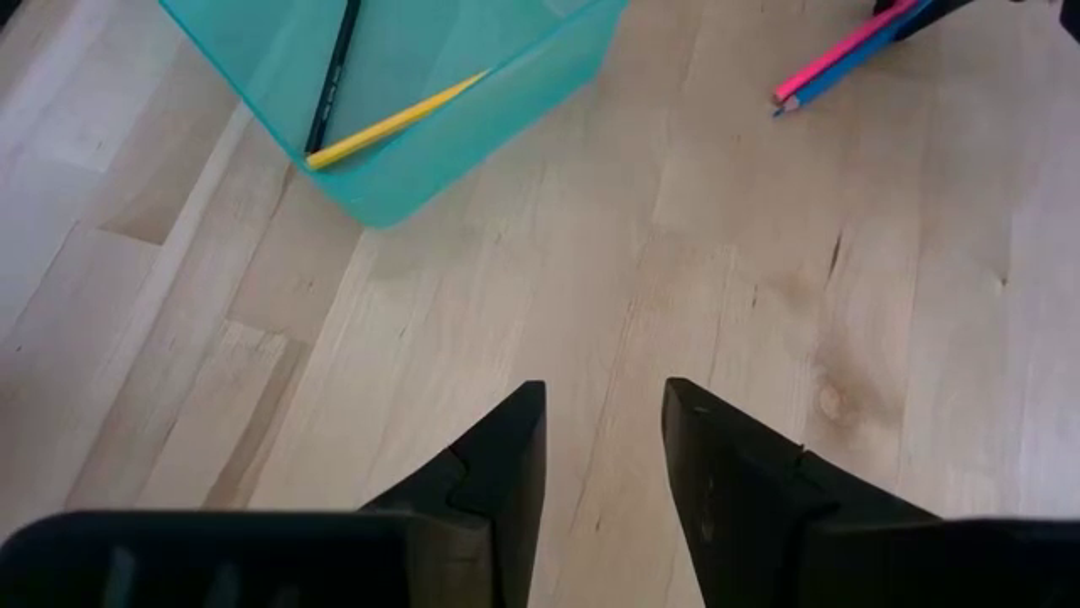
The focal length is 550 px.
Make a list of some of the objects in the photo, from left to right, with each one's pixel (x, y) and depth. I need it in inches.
- yellow pencil: [321, 159], 11.3 in
- black pencil: [338, 58], 12.2 in
- teal plastic bin: [402, 54], 12.4 in

